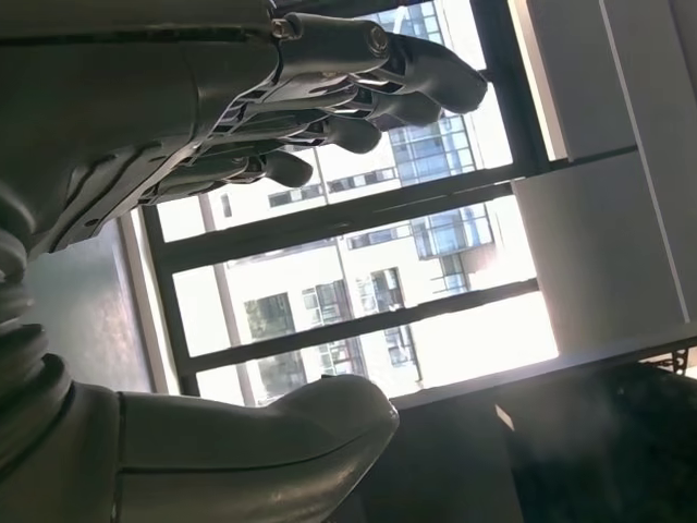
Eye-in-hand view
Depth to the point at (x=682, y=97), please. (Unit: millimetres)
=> 1923
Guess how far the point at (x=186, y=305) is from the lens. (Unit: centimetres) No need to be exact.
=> 215
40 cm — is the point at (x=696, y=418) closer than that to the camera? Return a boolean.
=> True
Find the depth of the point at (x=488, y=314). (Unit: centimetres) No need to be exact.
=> 211
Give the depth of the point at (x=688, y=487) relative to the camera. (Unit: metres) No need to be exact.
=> 0.30
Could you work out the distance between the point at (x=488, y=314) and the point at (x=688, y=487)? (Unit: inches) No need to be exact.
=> 73
